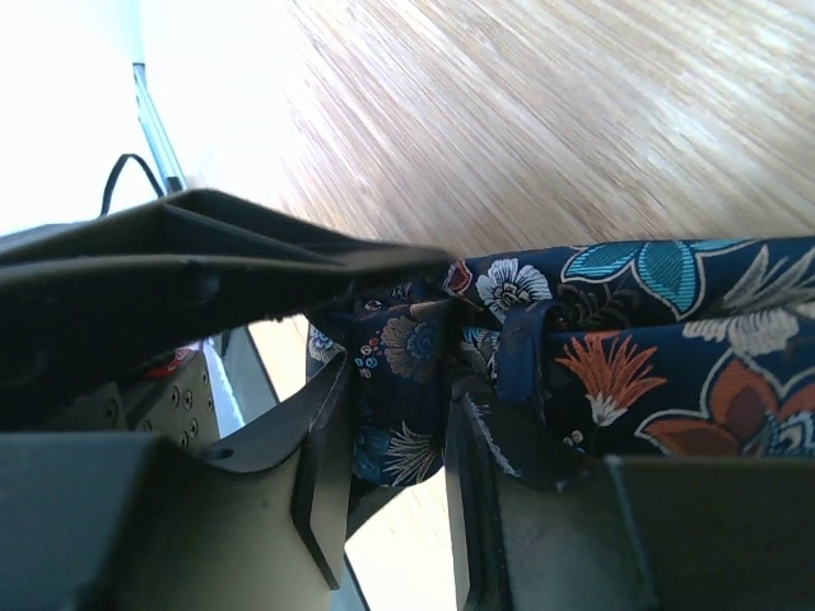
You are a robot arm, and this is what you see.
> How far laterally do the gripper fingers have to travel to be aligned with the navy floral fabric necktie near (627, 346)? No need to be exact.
4 cm right or so.
